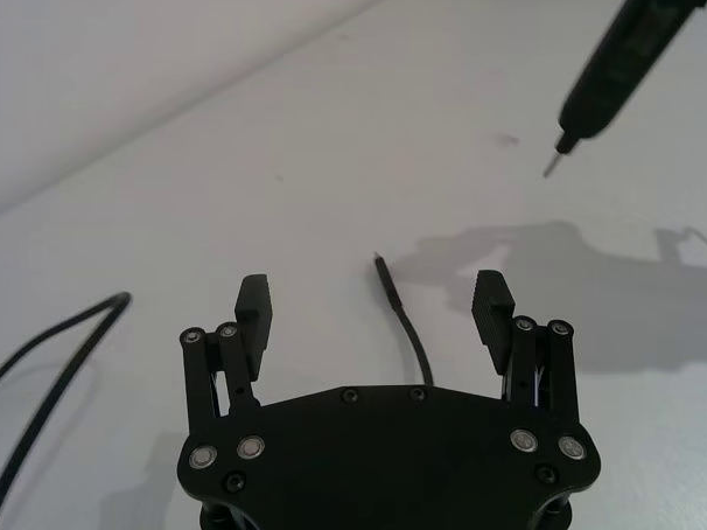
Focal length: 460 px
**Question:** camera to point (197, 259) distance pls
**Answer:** 0.338 metres

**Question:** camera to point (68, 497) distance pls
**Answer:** 0.224 metres

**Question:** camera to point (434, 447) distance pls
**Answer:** 0.107 metres

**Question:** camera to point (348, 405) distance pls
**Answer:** 0.119 metres

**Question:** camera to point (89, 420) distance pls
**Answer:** 0.252 metres

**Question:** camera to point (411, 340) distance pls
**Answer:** 0.274 metres

